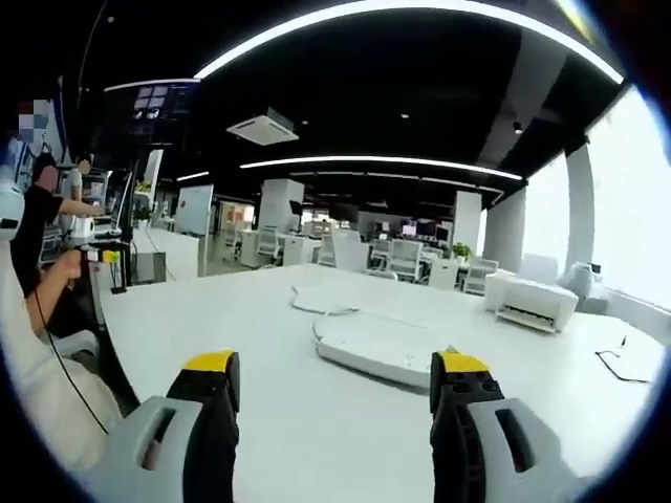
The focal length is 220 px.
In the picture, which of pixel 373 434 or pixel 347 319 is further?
pixel 347 319

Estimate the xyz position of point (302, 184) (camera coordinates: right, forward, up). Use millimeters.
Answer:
(-873, 5694, 1880)

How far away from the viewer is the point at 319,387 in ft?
0.913

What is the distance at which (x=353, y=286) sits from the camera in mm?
944

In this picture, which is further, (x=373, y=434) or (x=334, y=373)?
(x=334, y=373)

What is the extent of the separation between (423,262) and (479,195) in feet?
11.039

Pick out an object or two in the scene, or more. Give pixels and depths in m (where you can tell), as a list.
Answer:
- printer (535, 304)
- power strip (382, 354): 0.334 m

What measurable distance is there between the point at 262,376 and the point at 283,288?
50.9 cm

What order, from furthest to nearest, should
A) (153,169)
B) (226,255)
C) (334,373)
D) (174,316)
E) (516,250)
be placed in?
(226,255) → (516,250) → (153,169) → (174,316) → (334,373)

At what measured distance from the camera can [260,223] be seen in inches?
217.06

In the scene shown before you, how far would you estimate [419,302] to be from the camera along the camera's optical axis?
31.56 inches

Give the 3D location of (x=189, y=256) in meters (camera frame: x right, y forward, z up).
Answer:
(-1.481, 1.897, -0.014)

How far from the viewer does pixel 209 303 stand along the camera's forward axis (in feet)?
1.659

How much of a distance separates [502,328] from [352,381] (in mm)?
581

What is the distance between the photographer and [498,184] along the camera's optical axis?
4.171 m

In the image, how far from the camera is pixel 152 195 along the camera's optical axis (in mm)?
2436

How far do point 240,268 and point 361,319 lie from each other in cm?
414.6

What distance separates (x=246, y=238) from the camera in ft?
14.467
